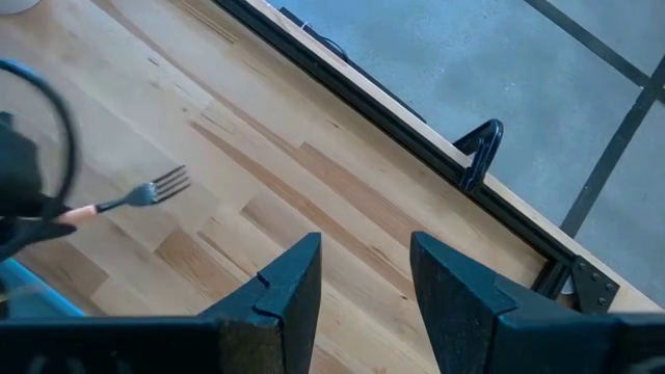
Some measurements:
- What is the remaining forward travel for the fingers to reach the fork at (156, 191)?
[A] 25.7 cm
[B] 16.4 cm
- A
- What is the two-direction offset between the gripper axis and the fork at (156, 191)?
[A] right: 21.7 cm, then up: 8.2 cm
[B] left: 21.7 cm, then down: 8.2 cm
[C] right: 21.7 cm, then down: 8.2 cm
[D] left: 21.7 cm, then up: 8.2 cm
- B
